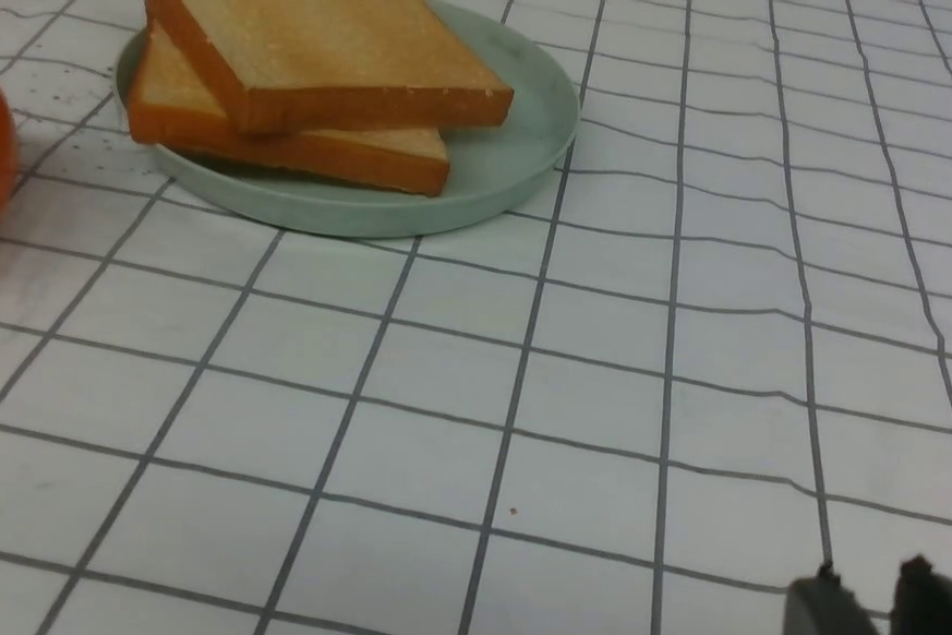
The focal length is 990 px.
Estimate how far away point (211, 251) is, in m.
0.34
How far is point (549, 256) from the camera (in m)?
0.37
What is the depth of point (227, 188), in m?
0.34
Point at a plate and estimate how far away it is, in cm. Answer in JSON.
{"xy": [502, 156], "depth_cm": 40.7}
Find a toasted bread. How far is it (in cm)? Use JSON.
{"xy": [309, 63], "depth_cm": 35.6}
